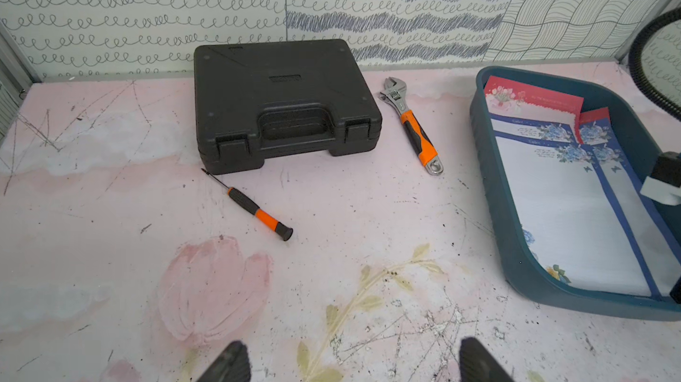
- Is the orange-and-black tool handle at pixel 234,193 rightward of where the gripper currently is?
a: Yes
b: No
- b
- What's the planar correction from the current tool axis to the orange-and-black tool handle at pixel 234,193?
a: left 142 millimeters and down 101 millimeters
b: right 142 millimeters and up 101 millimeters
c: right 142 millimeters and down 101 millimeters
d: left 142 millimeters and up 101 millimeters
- a
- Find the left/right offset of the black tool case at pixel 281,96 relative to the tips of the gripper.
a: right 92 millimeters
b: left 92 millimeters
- b
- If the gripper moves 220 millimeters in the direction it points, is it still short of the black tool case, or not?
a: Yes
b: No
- a
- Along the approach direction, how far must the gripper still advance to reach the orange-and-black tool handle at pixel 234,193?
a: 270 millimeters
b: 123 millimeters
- a
